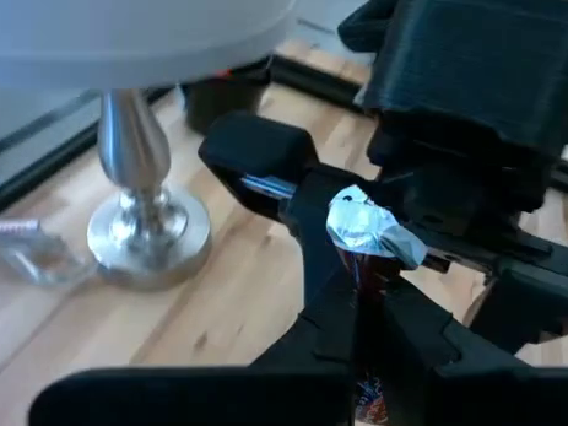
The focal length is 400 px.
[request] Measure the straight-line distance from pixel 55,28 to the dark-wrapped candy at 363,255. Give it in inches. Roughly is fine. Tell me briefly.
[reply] The direct distance between pixel 55,28 and the dark-wrapped candy at 363,255 works out to 7 inches.
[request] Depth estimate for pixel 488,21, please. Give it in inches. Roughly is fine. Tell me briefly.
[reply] Pixel 488,21 lies at roughly 4 inches from the camera.
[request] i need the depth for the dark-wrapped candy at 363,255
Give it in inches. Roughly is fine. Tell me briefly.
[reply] From the lens, the dark-wrapped candy at 363,255 is about 3 inches away.
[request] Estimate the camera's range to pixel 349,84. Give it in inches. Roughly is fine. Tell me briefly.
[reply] The camera sees pixel 349,84 at a depth of 31 inches.
